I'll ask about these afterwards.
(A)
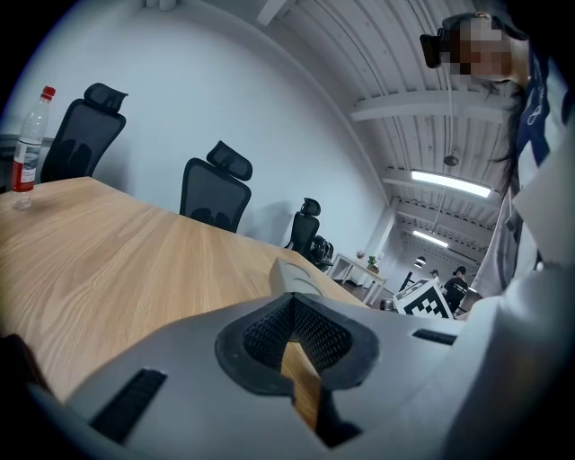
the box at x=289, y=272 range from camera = 0.34 m.
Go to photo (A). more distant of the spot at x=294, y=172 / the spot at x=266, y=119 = The spot at x=294, y=172.
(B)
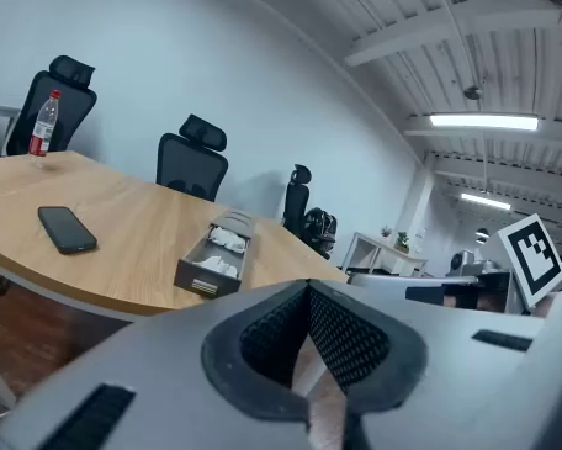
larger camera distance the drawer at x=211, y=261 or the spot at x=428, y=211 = The spot at x=428, y=211.
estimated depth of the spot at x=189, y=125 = 1.03 m.
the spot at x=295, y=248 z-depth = 0.80 m.
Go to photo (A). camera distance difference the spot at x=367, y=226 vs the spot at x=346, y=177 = 1.05 m.
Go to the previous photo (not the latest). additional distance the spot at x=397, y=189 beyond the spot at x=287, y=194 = 1.47 m.
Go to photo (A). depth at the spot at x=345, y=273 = 3.37 m.
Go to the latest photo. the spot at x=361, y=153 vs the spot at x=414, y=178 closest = The spot at x=361, y=153.
